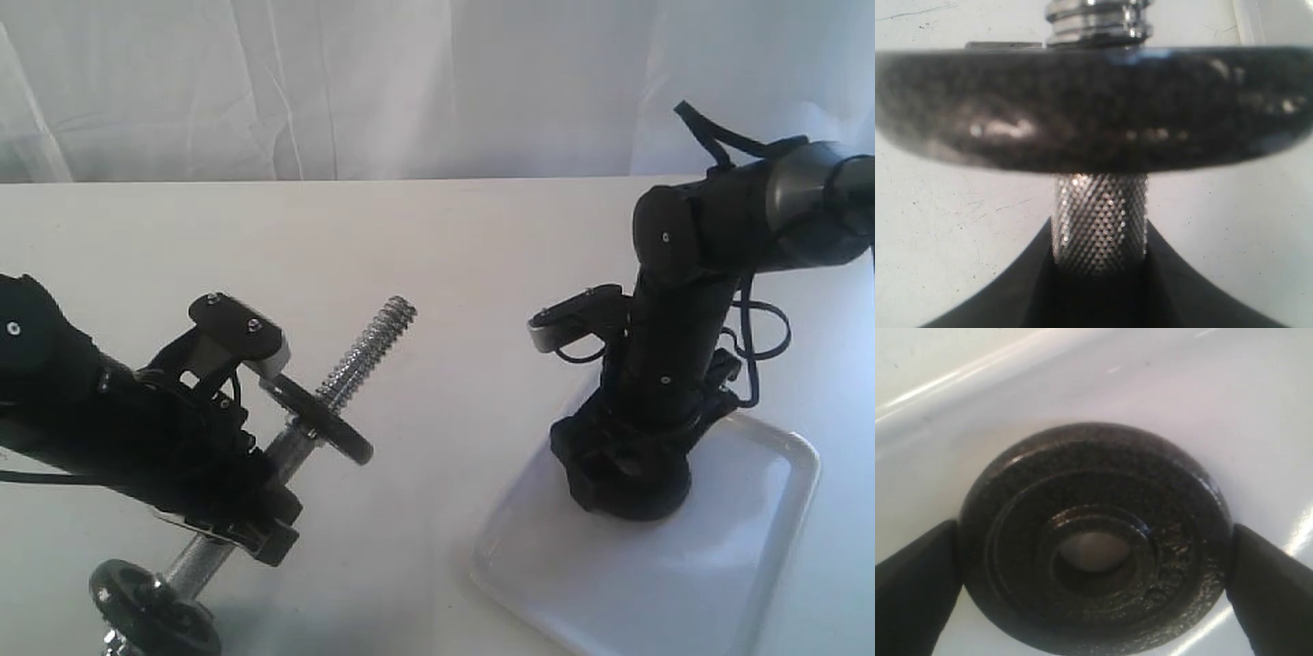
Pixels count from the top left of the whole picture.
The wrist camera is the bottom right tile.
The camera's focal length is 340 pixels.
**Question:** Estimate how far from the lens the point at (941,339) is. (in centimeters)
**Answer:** 10.0 centimeters

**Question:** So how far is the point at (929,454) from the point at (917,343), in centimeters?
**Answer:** 3.5 centimeters

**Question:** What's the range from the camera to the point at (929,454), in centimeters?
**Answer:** 11.4 centimeters

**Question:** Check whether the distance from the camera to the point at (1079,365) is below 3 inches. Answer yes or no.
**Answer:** no

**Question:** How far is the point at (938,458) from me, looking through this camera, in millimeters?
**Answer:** 115 millimeters

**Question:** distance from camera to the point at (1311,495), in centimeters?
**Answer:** 12.1 centimeters

